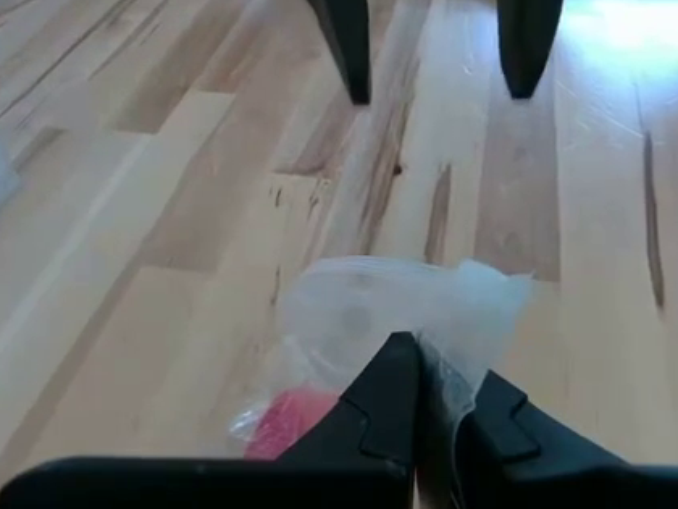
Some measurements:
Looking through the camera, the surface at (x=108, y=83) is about 40.8 cm away.
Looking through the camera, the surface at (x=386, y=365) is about 8.6 cm away.
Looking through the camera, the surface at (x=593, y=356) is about 23.1 cm away.
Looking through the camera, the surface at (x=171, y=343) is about 25.3 cm away.
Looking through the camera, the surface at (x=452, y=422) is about 7.2 cm away.
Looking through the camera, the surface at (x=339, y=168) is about 32.5 cm away.
